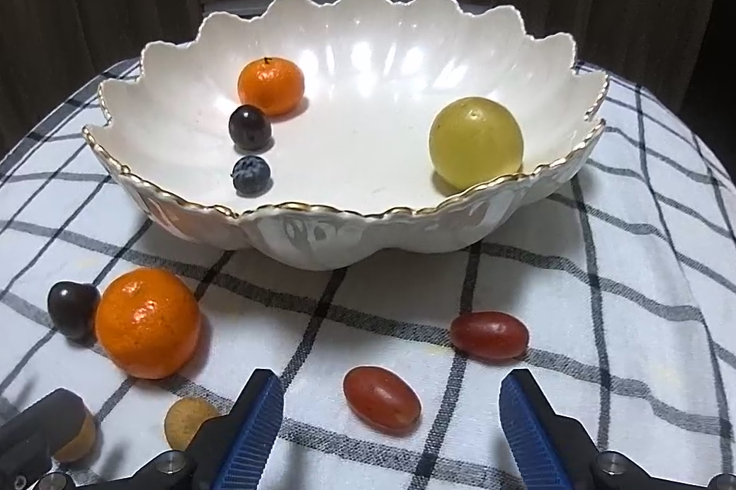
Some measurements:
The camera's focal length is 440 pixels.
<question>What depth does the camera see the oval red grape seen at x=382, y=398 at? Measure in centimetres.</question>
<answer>Around 14.0 centimetres.</answer>
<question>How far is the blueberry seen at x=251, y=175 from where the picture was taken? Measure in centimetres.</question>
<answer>Around 21.7 centimetres.</answer>
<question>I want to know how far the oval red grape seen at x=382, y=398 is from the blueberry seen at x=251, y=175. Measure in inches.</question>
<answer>Around 5.4 inches.</answer>
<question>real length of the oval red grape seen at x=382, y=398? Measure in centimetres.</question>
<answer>Around 3.0 centimetres.</answer>
